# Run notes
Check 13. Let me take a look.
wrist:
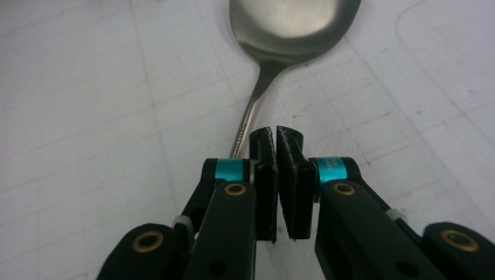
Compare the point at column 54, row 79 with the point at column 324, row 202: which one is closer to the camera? The point at column 324, row 202 is closer to the camera.
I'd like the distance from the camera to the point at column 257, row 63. Approximately 158 mm.
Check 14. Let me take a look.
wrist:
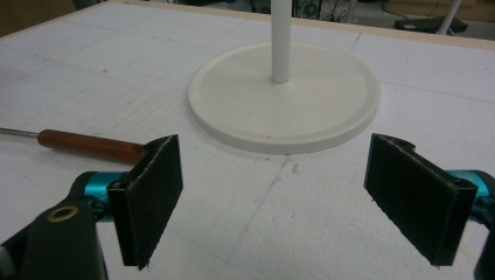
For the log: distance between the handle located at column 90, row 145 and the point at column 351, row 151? About 223 mm apart.
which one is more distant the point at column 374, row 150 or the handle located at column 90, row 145 Probably the handle located at column 90, row 145.
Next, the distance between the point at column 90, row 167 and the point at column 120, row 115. The distance is about 72 mm.
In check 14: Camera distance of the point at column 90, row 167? 221 mm or so.
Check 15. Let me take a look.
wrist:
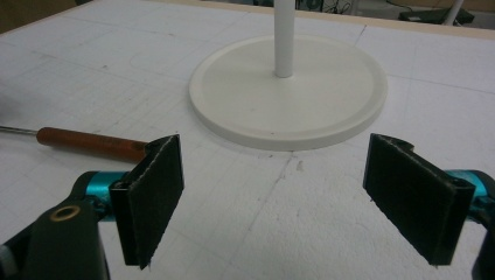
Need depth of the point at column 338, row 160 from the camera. The depth is 200 mm.
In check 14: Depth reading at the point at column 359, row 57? Around 332 mm.
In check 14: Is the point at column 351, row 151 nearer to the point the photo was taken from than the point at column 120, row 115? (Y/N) Y
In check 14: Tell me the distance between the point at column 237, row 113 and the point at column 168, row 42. It's about 245 mm.
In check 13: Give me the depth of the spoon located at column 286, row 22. About 156 mm.
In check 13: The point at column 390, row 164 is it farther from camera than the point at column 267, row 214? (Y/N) Y
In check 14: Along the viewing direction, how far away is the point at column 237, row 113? Approximately 245 mm.
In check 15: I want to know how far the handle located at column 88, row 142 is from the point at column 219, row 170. Just about 116 mm.
